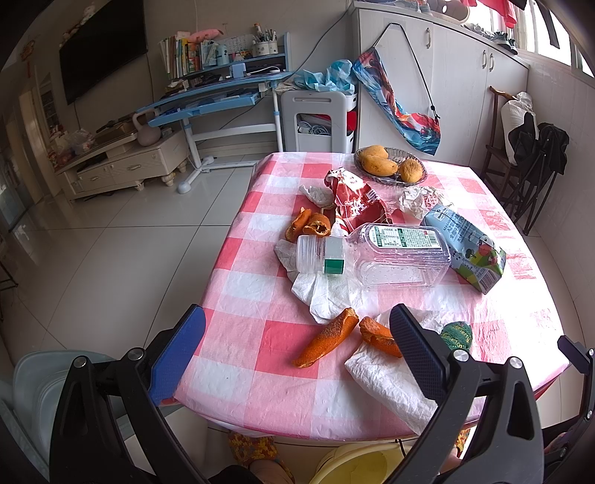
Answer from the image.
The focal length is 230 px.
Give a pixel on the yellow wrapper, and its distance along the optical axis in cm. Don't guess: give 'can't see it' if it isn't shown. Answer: can't see it
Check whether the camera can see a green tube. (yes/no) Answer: no
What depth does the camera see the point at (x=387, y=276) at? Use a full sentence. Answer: The camera's distance to the point at (x=387, y=276) comes out to 22.6 centimeters.
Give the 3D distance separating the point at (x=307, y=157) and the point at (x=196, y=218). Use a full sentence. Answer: As the crow flies, the point at (x=307, y=157) to the point at (x=196, y=218) is 78.7 centimeters.
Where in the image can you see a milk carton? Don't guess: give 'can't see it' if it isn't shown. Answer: (x=468, y=253)
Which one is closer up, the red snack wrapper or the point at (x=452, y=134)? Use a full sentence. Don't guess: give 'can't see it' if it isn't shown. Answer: Looking at the red snack wrapper and the point at (x=452, y=134), what sits nearer the lens is the red snack wrapper.
